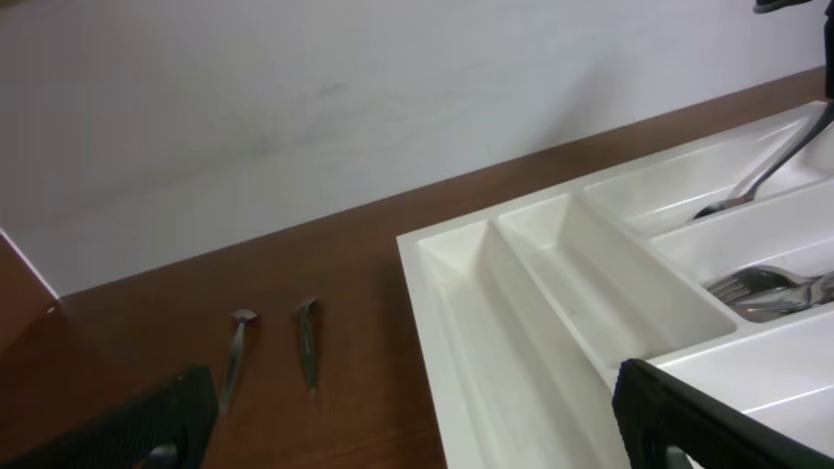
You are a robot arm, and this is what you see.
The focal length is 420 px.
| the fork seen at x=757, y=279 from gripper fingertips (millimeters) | 314 |
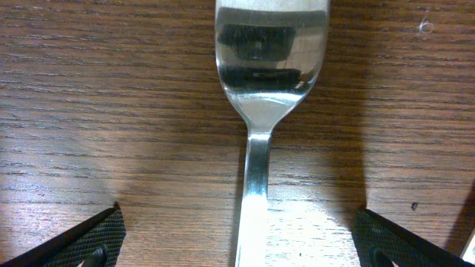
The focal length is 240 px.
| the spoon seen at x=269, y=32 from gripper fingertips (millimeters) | 70 |
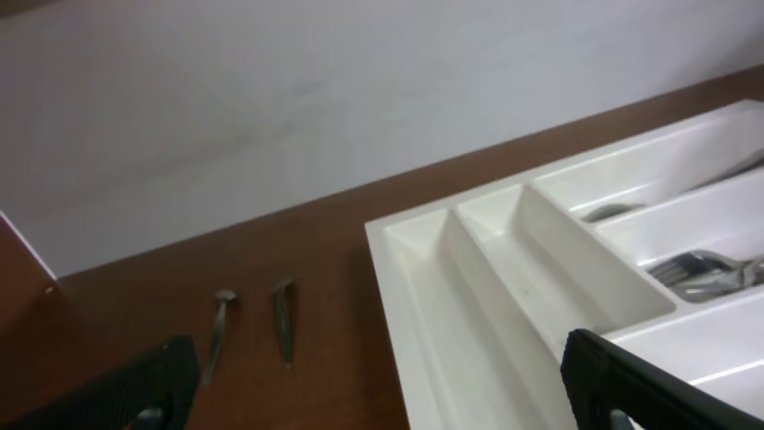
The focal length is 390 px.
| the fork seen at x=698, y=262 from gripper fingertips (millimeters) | 319 |
